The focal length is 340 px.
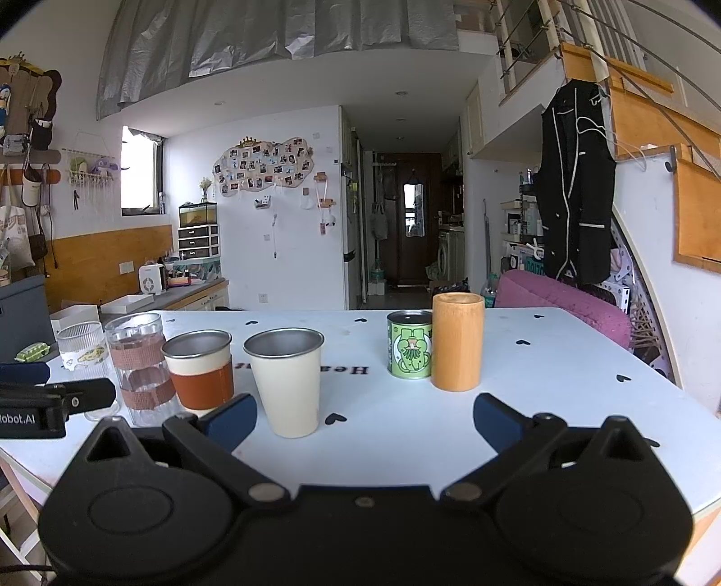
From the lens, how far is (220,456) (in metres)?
0.07

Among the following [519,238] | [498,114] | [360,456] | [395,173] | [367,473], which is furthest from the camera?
[395,173]

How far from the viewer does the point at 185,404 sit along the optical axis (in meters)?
0.32

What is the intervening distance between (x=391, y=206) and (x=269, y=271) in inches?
93.84

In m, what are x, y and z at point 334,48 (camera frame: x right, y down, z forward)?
(-0.183, -1.425, 1.381)

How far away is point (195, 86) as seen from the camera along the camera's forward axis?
158.1 centimetres

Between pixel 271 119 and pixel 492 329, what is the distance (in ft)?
8.78

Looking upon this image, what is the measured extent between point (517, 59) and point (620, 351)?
1.43 meters

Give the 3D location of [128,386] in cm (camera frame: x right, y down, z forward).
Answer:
(-27.6, 8.5, 30.6)

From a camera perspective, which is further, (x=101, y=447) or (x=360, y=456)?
(x=360, y=456)

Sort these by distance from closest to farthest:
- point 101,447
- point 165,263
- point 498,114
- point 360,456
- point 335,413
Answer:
point 101,447
point 360,456
point 335,413
point 498,114
point 165,263

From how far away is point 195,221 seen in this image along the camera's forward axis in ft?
8.47

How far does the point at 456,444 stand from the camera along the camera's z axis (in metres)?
0.31

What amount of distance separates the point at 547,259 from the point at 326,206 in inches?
75.64

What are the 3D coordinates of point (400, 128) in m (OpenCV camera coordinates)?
(0.334, -1.917, 3.096)

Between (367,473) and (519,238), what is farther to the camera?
(519,238)

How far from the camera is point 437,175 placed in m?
4.37

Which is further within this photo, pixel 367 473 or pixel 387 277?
pixel 387 277

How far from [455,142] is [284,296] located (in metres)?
2.48

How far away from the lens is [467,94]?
2.04 metres

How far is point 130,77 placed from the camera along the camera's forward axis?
140.4 cm

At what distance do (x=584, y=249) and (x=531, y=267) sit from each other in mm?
559

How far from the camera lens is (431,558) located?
0.04 meters
